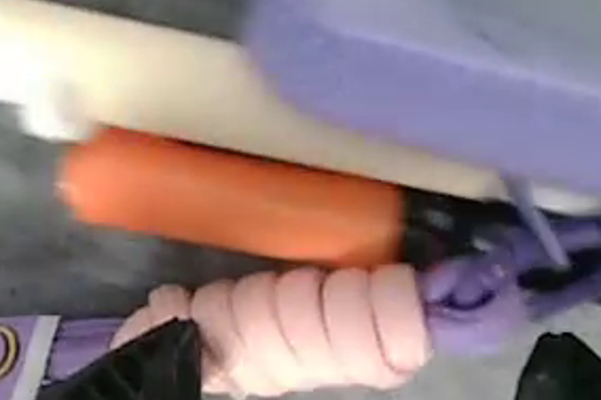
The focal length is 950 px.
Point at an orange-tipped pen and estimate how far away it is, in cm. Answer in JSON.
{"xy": [223, 200], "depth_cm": 12.3}
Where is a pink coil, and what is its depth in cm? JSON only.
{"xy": [295, 326], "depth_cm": 12.5}
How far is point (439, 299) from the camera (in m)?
0.12
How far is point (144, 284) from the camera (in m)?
0.13
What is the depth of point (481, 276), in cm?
12.4
